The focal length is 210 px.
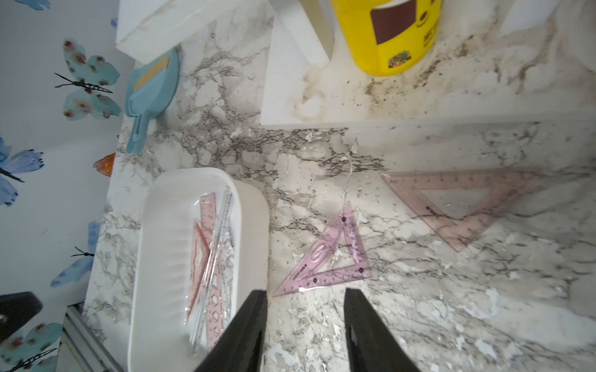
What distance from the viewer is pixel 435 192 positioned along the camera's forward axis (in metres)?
0.179

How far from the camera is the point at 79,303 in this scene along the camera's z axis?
490 mm

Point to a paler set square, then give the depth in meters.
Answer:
[453, 206], 0.172 meters

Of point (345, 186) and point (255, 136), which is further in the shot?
point (255, 136)

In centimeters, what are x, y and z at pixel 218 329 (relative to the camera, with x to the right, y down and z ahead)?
(-10.1, 16.9, 26.7)

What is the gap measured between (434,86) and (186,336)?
1.291ft

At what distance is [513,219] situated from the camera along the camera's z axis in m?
0.154

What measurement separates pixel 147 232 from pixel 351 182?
0.248 metres

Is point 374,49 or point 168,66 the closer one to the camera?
point 374,49

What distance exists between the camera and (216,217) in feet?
0.944

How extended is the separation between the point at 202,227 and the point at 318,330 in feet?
0.646

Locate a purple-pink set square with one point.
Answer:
(326, 258)

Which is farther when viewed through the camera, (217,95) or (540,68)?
(217,95)

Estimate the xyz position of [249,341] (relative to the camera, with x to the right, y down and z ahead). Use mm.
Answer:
(-16, 48, 70)

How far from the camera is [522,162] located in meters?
0.155

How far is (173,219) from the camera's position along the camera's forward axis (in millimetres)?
273

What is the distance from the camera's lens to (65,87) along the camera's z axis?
426 mm

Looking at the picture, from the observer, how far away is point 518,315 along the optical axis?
148 mm

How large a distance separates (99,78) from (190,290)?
49.1 centimetres
